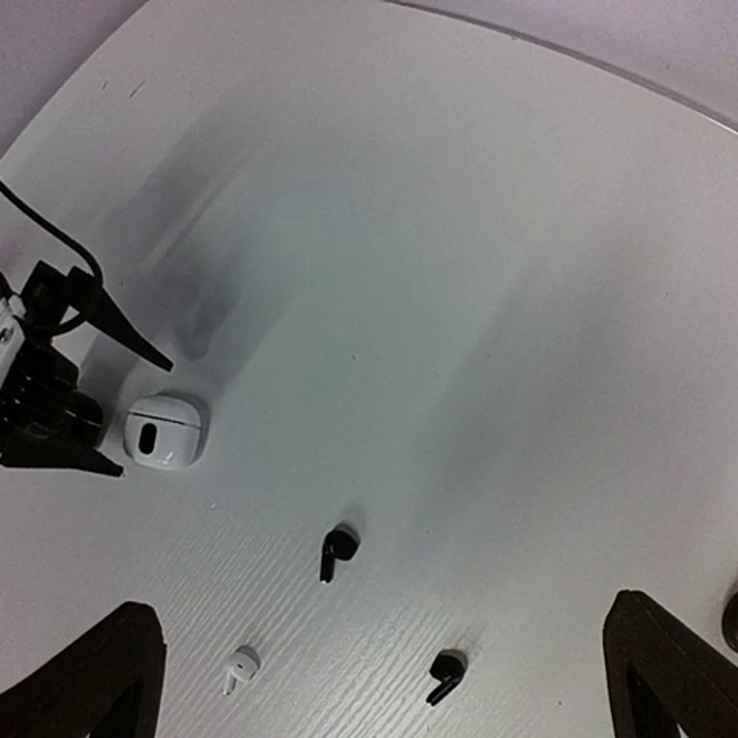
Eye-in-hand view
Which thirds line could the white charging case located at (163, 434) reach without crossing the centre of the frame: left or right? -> Left
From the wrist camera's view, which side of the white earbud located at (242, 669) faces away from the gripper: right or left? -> Left
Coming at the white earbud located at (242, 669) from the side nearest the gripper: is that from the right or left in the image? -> Right
